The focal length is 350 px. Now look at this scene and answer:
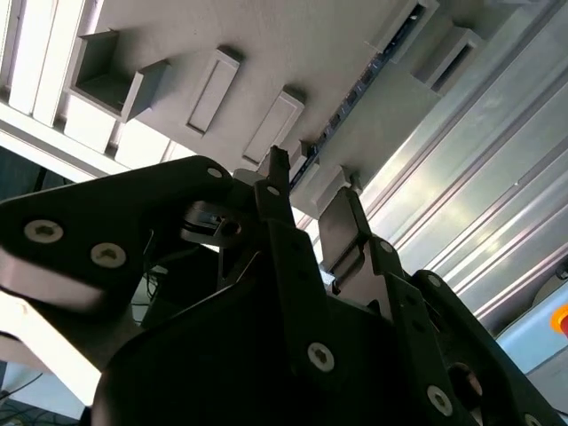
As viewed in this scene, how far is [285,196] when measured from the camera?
12.1 centimetres

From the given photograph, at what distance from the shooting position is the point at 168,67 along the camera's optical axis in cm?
22.7

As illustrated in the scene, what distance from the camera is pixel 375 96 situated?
0.755ft

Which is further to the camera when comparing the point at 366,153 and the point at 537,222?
the point at 537,222

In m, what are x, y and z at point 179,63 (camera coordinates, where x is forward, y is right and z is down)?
(0.225, -0.066, -0.095)

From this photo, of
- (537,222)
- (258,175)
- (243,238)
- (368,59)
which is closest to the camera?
(243,238)

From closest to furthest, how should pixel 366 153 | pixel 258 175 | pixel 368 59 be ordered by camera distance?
pixel 258 175 < pixel 368 59 < pixel 366 153

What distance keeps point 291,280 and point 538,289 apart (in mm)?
332

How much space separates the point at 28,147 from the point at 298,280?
0.282 meters

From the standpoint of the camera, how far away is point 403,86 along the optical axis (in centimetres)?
22.6

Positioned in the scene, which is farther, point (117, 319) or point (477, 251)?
point (477, 251)

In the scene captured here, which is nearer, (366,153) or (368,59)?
(368,59)

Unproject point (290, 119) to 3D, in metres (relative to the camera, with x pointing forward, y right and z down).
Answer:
(0.230, 0.005, -0.059)

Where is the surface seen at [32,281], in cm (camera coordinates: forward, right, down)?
(6.4, -4.6, 1.3)

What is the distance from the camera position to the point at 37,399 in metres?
1.710

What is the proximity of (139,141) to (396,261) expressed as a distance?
21.4cm

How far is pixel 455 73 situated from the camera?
0.199m

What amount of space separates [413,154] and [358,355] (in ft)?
0.681

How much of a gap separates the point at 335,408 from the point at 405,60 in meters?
0.212

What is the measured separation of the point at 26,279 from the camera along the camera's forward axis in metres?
0.064

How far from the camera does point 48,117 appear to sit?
0.256 metres

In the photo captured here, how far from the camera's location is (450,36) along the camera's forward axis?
0.661 ft

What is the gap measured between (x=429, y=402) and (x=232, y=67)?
202 millimetres
